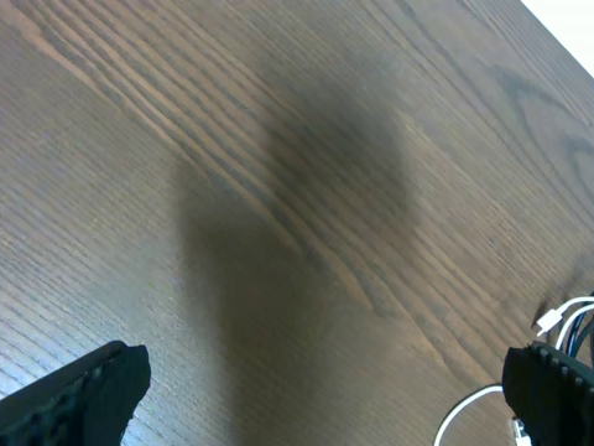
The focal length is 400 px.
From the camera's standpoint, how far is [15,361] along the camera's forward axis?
20.9 centimetres

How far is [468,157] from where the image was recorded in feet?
1.056

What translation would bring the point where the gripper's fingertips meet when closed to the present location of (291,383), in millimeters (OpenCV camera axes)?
(-10, 64, 151)

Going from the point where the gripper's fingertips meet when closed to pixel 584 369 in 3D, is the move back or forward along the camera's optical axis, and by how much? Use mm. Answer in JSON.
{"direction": "back", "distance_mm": 23}

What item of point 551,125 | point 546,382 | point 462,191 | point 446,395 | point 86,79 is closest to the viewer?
point 546,382

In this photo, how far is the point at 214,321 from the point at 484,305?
7.92 inches

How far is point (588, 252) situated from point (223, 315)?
0.326m

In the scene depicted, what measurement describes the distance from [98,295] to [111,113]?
0.348 feet

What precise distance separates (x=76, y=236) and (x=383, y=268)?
0.189 m

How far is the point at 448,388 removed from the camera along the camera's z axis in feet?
0.905

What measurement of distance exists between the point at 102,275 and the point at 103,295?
11 mm

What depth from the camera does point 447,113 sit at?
32.5 centimetres

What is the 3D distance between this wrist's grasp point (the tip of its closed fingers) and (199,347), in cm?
15.8

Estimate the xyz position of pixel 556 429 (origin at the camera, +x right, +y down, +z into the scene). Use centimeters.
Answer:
(5.3, 4.2, 7.7)

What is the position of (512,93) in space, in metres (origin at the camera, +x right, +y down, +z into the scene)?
(0.199, -0.119, 0.353)

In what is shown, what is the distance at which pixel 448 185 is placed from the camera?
310 mm

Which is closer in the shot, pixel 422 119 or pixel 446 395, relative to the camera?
pixel 446 395

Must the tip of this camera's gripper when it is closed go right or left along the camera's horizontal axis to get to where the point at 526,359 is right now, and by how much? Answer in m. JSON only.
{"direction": "right", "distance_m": 0.046}

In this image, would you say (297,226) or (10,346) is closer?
(10,346)

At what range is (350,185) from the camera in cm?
28.4

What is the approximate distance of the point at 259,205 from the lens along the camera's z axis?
0.262 meters

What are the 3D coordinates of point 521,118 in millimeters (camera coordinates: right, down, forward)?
(206, -96, 351)

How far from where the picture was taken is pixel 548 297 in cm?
31.9

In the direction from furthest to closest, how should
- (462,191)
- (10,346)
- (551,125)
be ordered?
(551,125), (462,191), (10,346)

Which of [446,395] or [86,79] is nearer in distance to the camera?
[86,79]

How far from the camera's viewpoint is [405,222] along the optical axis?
0.957 ft

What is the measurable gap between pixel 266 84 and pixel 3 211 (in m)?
0.170
